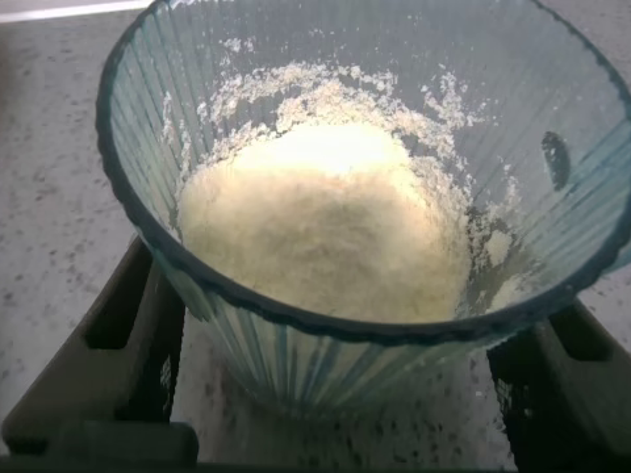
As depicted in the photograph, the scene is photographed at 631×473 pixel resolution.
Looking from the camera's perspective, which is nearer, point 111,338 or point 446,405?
point 111,338

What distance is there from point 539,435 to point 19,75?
0.268m

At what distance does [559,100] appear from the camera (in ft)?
0.323

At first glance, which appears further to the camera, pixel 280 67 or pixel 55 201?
pixel 55 201

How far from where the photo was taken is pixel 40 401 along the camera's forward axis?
6.4 centimetres

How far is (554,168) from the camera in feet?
0.322

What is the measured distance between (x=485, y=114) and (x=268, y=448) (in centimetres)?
11.9

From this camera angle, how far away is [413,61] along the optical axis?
12.0 centimetres

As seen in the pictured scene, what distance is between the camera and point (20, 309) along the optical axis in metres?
0.153

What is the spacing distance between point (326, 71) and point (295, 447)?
118 mm

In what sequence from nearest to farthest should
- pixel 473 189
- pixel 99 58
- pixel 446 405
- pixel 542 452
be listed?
pixel 542 452 → pixel 473 189 → pixel 446 405 → pixel 99 58

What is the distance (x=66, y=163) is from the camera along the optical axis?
0.188 meters

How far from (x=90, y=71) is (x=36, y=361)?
153 millimetres

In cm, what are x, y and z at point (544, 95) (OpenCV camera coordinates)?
(5.3, -3.3, 10.1)

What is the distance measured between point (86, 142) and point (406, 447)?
0.186 meters

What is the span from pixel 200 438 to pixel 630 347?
6.27 inches

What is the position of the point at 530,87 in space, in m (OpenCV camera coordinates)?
(0.051, -0.035, 0.104)

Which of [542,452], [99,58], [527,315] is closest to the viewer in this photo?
[527,315]

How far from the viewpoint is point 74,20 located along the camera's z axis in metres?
0.241

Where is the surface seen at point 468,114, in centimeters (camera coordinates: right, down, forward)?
(4.1, -3.3, 11.8)

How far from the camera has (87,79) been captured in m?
0.216

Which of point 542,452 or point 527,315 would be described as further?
point 542,452

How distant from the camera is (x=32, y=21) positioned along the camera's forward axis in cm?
23.9
